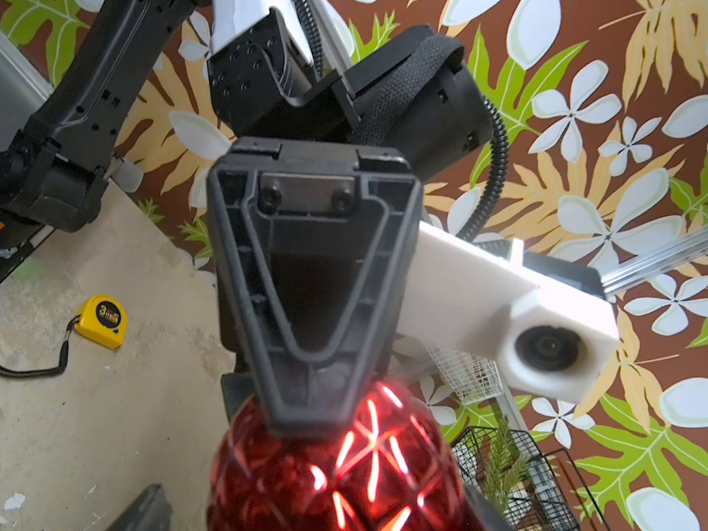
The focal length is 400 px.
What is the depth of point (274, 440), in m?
0.08
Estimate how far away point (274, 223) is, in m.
0.12
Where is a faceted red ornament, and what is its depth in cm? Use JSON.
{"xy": [333, 521], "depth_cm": 6.8}
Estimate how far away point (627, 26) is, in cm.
58.1
